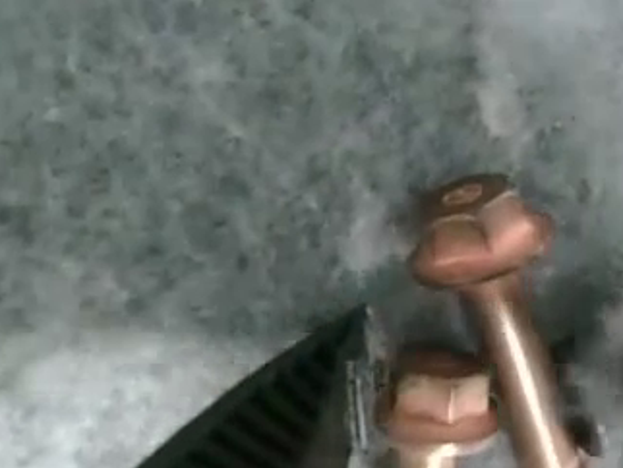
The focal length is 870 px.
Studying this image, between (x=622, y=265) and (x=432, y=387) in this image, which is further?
(x=622, y=265)

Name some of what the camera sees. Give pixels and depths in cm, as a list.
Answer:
- grey carpet [93, 35]: 11.3 cm

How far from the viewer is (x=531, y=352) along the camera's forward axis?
11.9cm

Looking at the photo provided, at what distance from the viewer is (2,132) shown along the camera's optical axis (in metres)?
0.113

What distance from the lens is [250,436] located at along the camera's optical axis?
105mm

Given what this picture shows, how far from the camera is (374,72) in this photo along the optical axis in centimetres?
12.3

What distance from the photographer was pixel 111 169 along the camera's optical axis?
117 millimetres

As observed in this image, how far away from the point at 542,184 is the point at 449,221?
0.084ft

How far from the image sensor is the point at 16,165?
114 mm

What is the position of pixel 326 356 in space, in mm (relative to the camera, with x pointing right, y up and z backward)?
(2, -16, -118)

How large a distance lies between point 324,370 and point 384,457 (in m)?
0.025

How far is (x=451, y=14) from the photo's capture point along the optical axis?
124 millimetres

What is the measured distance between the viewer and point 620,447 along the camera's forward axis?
5.56 inches

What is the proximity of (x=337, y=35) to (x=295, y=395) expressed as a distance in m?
0.049

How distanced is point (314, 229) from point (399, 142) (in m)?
0.018

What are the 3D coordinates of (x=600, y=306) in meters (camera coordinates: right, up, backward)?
(0.047, -0.012, -0.138)

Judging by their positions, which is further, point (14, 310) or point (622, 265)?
point (622, 265)
